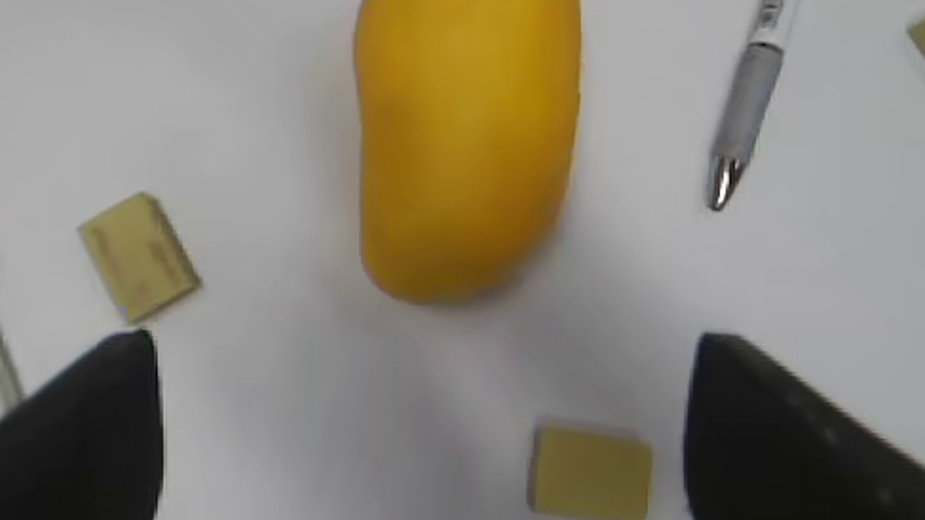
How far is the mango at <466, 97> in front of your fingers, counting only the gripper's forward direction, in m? 0.124 meters.
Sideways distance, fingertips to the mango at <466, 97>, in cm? Right: 1.3 centimeters.
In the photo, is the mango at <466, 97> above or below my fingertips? Above.
